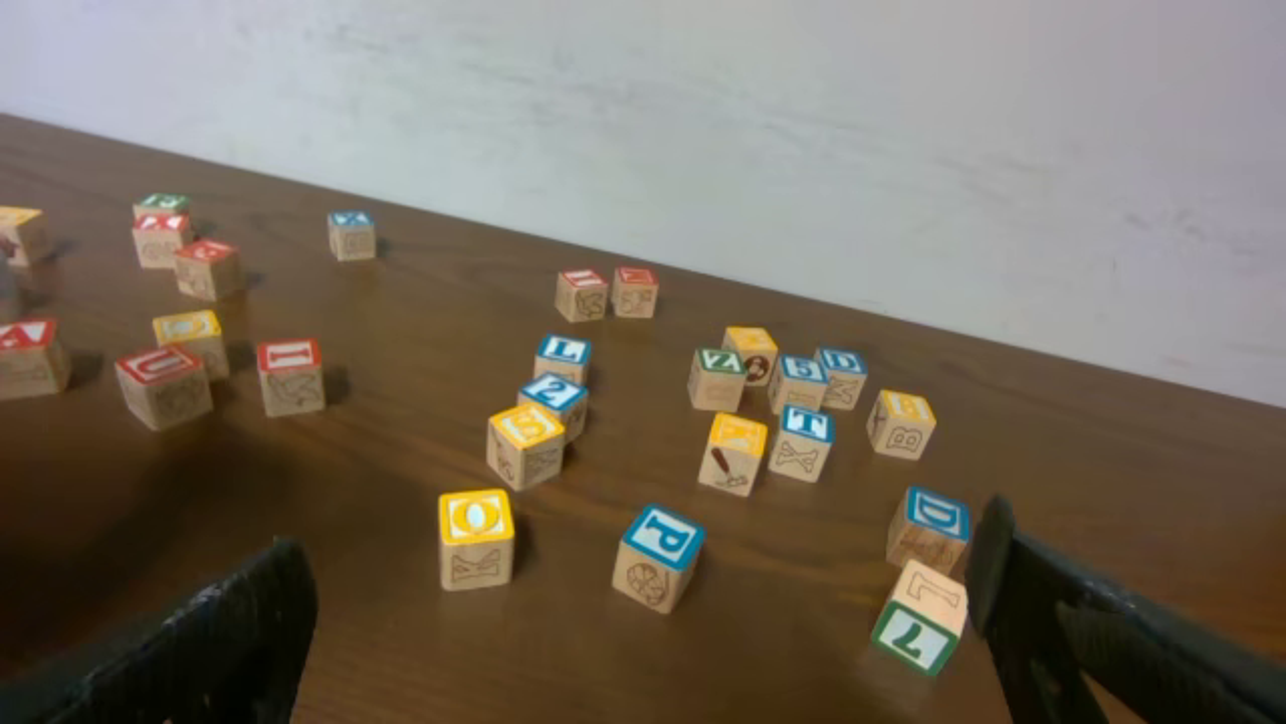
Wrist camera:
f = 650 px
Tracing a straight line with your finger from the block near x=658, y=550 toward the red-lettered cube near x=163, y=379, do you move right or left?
left
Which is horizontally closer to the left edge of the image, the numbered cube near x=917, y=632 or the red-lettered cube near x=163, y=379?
the red-lettered cube
